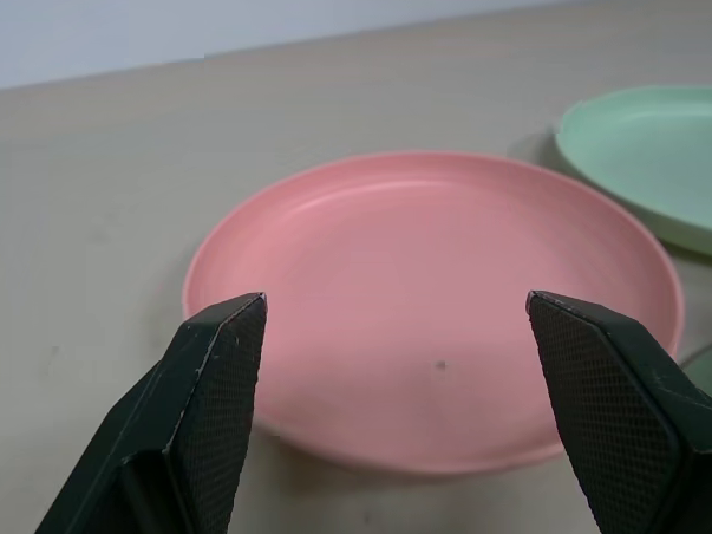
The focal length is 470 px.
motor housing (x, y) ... Not found
pink plate position in the image ... (438, 301)
